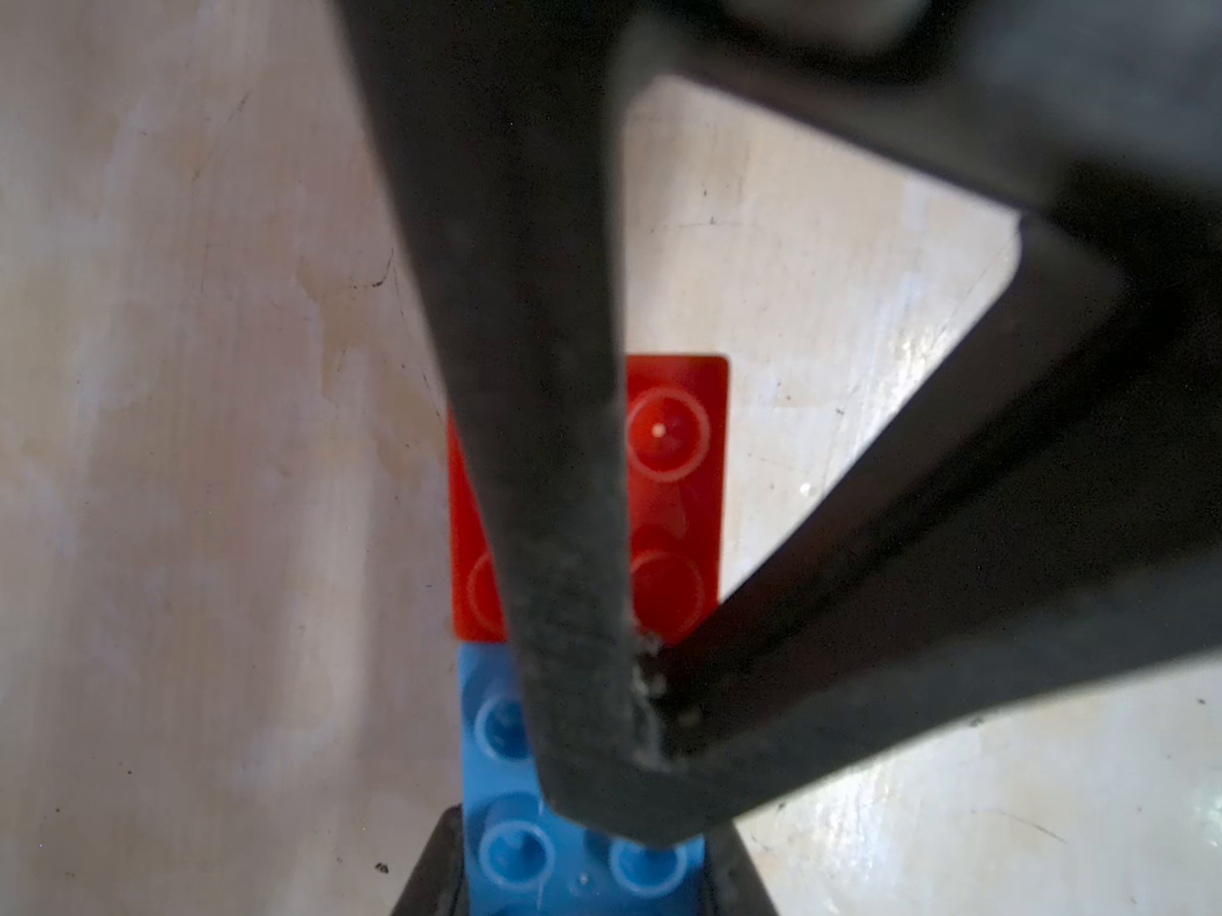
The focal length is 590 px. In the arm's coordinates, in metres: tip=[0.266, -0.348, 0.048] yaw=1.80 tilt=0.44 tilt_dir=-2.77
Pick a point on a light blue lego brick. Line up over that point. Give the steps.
Light blue lego brick: at (582, 915)
Where the gripper would land: (570, 839)
Offset right in the image ≈ 0.003 m
Offset up in the image ≈ 0.002 m
Image right, in the arm's axes = (cos(yaw), sin(yaw)) = (cos(1.80), sin(1.80)) = (-0.227, 0.974)
Image up, in the arm's axes = (-sin(yaw), cos(yaw)) = (-0.974, -0.227)
Move = offset right * image right + offset up * image up = 0.003 * (-0.227, 0.974) + 0.002 * (-0.974, -0.227) = (-0.003, 0.002) m
Goal = tip + move = (0.266, -0.348) + (-0.003, 0.002) = (0.263, -0.346) m
Length of the move = sqrt((-0.003)^2 + 0.002^2) = 0.004 m
Lined up before the move (within 0.02 m)? 0.004 < 0.02, so yes
